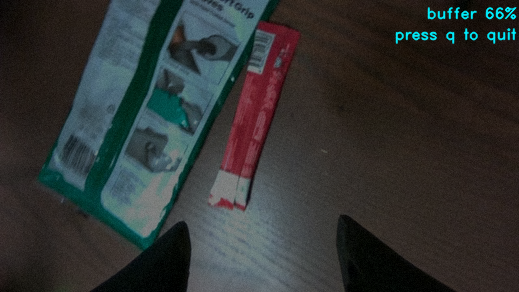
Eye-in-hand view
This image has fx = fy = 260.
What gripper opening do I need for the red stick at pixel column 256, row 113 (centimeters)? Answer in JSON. {"estimate_cm": 2.9}
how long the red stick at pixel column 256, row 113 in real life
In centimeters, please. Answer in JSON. {"estimate_cm": 15.4}
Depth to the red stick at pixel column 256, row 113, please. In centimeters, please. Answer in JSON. {"estimate_cm": 21.0}
